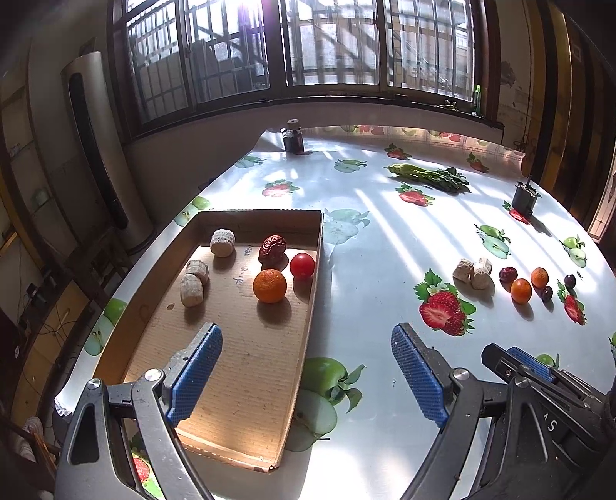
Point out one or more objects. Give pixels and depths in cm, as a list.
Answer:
- cardboard tray (161, 292): 27.1 cm

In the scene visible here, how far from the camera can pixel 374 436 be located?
14.7 centimetres

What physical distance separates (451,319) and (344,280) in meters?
0.134

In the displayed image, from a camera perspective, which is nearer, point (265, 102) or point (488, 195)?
point (488, 195)

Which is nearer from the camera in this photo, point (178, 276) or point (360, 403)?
point (360, 403)

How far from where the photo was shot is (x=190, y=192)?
1612 mm

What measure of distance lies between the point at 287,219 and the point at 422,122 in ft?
3.947

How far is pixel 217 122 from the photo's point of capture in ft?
4.051

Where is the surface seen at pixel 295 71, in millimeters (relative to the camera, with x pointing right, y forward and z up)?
(-70, 1106, 1144)

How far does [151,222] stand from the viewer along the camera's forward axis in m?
1.775

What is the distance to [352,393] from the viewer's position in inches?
7.02

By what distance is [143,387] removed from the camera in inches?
2.38

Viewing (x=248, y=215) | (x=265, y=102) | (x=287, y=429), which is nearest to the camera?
(x=287, y=429)

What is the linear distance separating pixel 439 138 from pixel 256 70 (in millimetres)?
1233

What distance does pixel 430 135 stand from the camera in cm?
57.4

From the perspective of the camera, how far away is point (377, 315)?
0.774 ft

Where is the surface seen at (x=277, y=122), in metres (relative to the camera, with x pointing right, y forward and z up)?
(-0.173, 1.202, 0.796)

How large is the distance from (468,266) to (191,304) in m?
0.330
